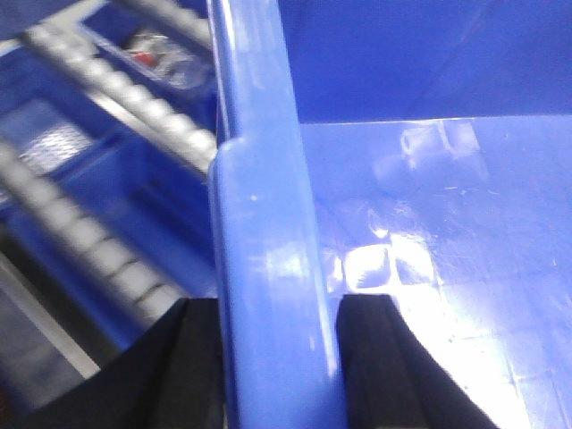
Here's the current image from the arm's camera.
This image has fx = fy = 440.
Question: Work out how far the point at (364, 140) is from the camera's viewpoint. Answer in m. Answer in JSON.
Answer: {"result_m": 0.310}

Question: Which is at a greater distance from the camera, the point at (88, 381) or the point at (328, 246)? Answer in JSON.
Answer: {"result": "point at (328, 246)"}

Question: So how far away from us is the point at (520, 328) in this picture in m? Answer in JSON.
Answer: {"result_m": 0.281}

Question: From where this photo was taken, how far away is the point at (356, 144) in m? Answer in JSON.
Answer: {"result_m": 0.308}

